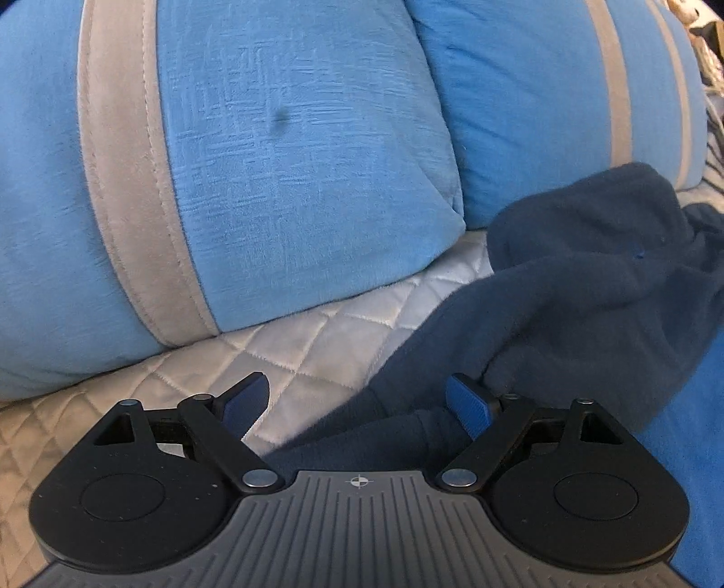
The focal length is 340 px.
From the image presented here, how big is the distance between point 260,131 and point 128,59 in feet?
0.289

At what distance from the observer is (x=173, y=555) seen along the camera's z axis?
0.115 ft

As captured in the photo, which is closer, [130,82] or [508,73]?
[130,82]

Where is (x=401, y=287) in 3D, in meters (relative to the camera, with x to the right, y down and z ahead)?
(0.030, -0.009, 0.235)

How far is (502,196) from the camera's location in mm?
233

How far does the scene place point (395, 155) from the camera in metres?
0.179

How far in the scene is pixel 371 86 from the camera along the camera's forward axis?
0.163m

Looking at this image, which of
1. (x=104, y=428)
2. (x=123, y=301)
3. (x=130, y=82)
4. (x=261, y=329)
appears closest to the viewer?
(x=104, y=428)

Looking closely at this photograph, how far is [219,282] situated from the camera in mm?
177

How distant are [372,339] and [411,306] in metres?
0.039

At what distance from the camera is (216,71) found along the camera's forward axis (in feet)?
0.416

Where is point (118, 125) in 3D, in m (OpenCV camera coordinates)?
(-0.118, -0.086, 0.114)

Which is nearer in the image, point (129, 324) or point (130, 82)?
point (130, 82)

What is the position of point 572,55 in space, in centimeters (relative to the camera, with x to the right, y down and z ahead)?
(18.6, -21.4, 18.6)

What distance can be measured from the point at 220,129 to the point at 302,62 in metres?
0.057

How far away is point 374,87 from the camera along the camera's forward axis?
0.164 m

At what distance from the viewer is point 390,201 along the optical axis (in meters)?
0.190

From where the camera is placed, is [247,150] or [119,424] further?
[247,150]

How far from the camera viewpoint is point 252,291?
0.625ft

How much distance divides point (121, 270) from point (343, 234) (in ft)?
0.417

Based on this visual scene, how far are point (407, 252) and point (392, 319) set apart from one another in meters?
0.045

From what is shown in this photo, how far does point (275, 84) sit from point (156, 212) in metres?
0.089

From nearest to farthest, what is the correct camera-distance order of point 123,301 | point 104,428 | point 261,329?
1. point 104,428
2. point 123,301
3. point 261,329
